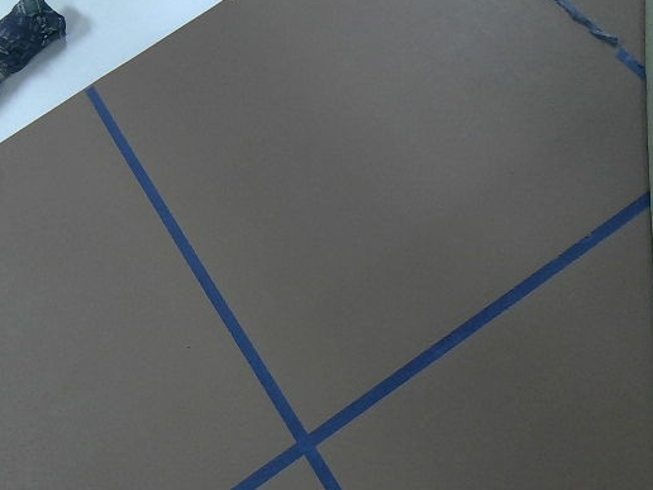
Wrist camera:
Q1. How far is the spot at 89,132 from the spot at 136,274? (in m) A rough figure will do. Leave out the unit.
A1. 0.16

Q2. Let me know the depth of the spot at 18,353. (in m) A rough figure will do. Leave out the unit.
A2. 0.48

Q3. Now find how far the spot at 368,247 is from the spot at 480,409. (in m) A rough figure will do. Leave out the unit.
A3. 0.15

